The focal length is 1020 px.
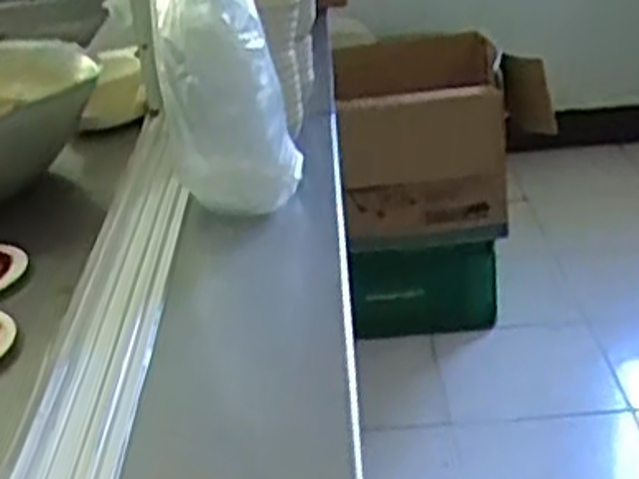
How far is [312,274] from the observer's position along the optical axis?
1194 mm

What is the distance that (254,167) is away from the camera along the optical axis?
3.697 ft

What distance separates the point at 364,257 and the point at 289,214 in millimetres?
1290

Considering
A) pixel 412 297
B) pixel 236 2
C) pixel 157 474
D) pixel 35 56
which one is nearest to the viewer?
pixel 157 474

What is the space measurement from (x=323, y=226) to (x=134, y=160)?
0.340 m

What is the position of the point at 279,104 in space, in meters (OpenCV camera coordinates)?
(-0.043, -0.145, 1.090)

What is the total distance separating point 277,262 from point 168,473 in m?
0.490

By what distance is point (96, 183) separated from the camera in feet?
4.794

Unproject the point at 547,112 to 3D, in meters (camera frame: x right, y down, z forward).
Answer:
(0.574, -0.321, 2.638)

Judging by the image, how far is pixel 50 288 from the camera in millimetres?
1041

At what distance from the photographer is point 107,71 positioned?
1.561 m

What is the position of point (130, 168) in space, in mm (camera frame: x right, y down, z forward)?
(-257, -97, 1373)

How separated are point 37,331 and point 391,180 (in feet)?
4.803

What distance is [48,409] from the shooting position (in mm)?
817

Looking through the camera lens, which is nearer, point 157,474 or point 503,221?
point 157,474

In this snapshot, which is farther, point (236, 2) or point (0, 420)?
point (236, 2)

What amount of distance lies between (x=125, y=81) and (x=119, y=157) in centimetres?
14.0

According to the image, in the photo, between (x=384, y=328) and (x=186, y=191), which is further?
(x=384, y=328)

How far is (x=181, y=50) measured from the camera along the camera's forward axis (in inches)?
42.32

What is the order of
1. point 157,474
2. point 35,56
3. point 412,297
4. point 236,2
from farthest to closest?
point 412,297
point 35,56
point 236,2
point 157,474

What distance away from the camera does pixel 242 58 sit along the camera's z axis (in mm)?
1034

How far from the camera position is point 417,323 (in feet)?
9.028

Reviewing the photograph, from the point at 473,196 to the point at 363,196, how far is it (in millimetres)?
279
